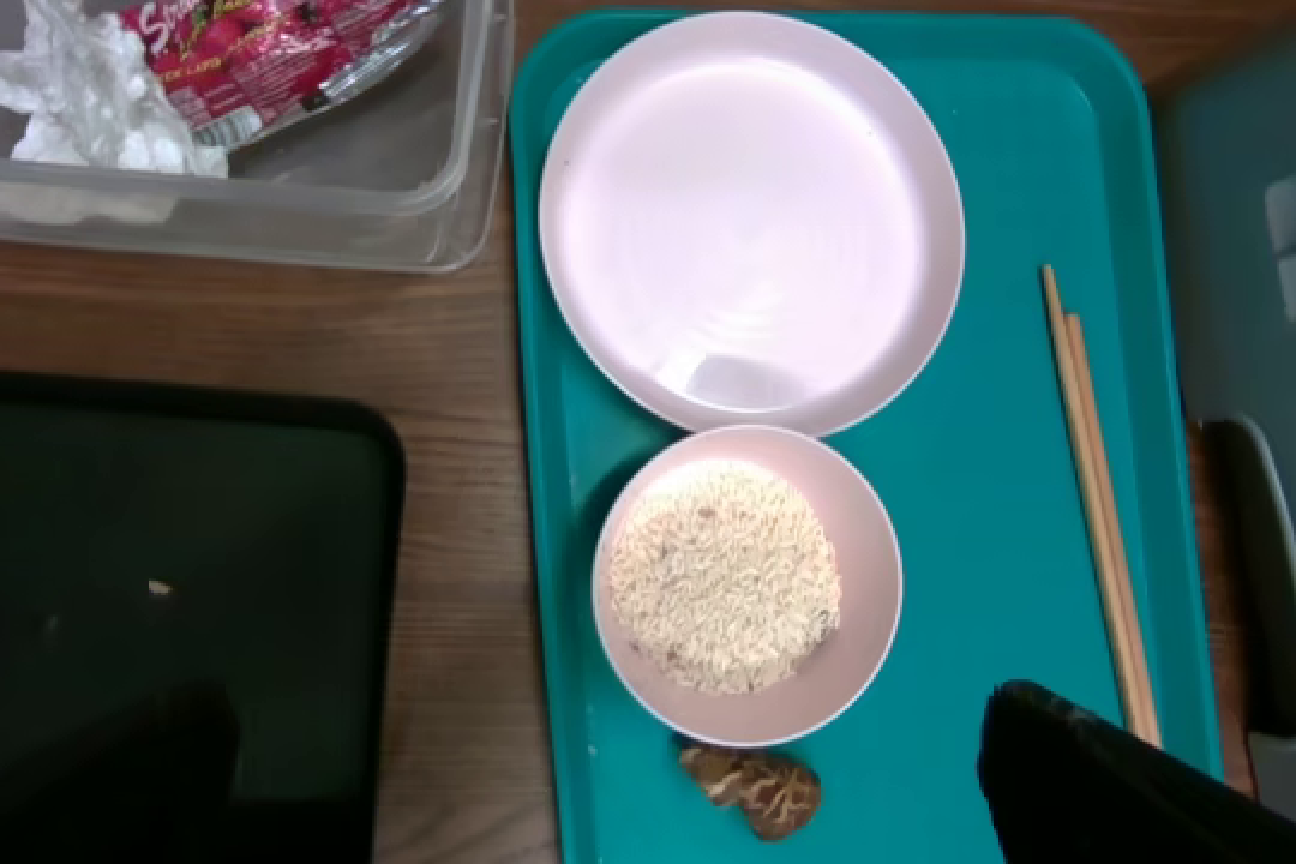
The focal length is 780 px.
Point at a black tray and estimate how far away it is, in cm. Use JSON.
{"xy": [106, 553], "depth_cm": 30.3}
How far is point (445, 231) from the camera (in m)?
0.311
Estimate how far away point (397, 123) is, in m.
0.330
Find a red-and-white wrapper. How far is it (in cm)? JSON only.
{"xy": [286, 49], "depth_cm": 28.6}
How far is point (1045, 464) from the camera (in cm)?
36.8
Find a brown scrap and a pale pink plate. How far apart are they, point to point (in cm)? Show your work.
Brown scrap: at (754, 788), depth ≈ 30.4 cm
Pale pink plate: at (750, 217), depth ≈ 34.9 cm
Difference across the image ≈ 23.6 cm
Depth difference = 34.9 - 30.4 = 4.5 cm
Distance = √(difference across the image² + depth difference²) = √(23.6² + 4.5²) = 24.0 cm
